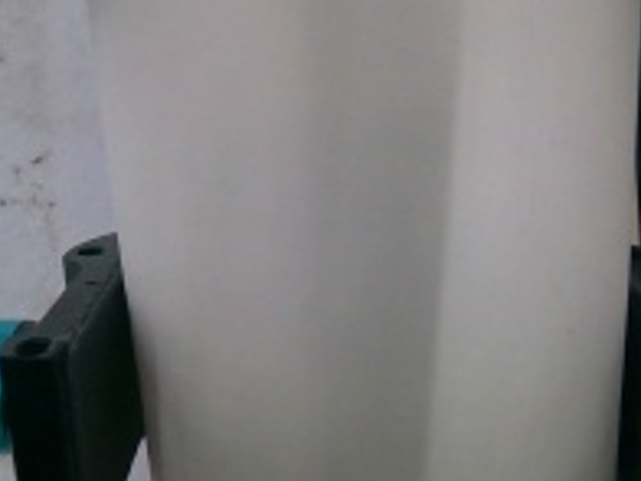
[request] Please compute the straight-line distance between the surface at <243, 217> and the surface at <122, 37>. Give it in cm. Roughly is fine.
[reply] 2cm
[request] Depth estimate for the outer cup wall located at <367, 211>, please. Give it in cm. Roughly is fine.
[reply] 6cm
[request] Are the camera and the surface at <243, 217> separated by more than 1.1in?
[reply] yes
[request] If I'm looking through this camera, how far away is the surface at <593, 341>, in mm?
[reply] 68mm
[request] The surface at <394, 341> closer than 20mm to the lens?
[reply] no
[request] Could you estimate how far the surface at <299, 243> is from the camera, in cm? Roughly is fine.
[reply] 6cm
